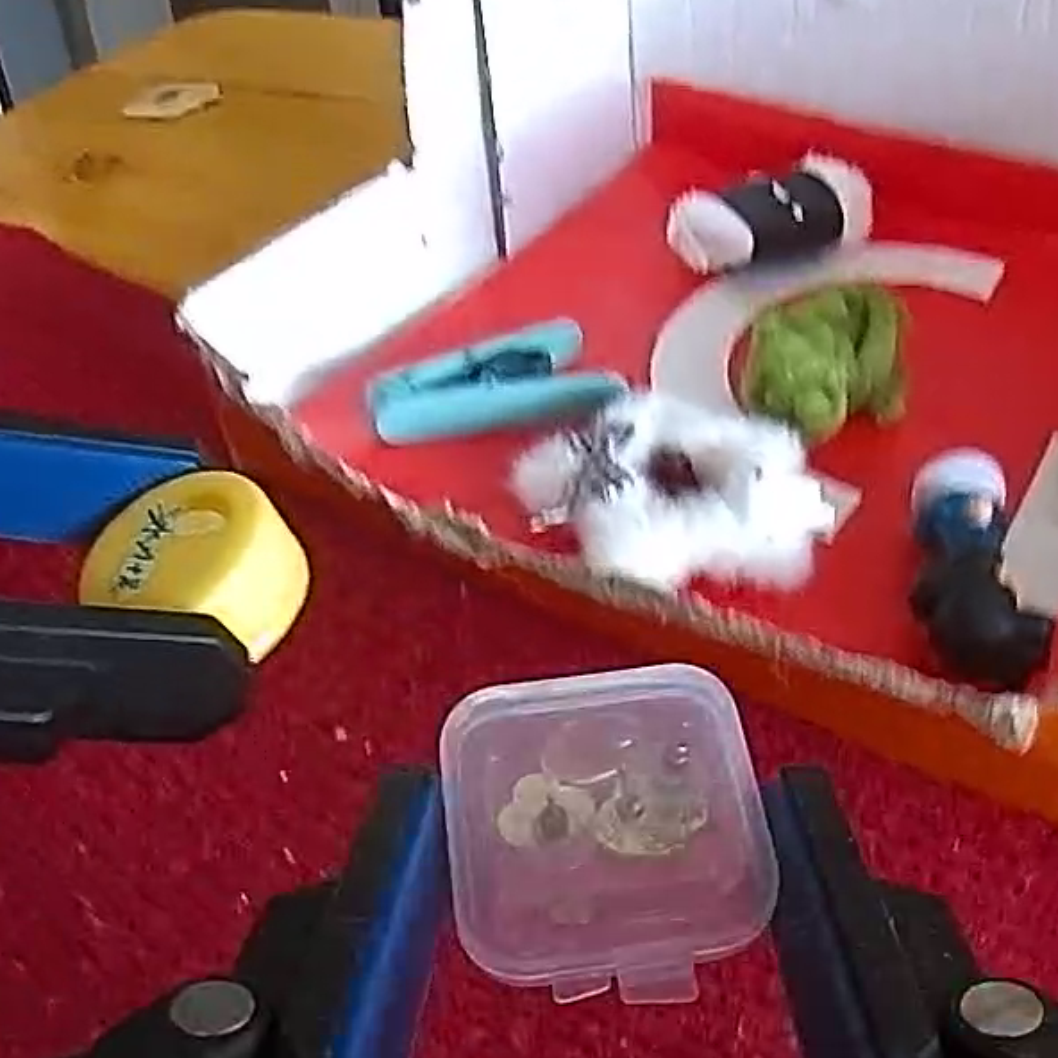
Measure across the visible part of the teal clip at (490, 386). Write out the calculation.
Real size ≈ 5.1 cm
Opposite edges: (369, 417), (569, 367)
Size in the image = sqrt((569 - 369)^2 + (417 - 367)^2) = 206 px
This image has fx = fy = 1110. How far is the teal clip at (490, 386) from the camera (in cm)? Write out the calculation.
Depth = focal length * real size / size in the image = 1110 * 5.1 / 206 = 27.5 cm
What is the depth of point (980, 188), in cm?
32.3
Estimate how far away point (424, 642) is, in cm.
22.9
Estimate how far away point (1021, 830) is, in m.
0.185
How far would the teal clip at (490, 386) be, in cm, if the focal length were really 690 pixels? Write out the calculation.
Depth = focal length * real size / size in the image = 690 * 5.1 / 206 = 17.1 cm
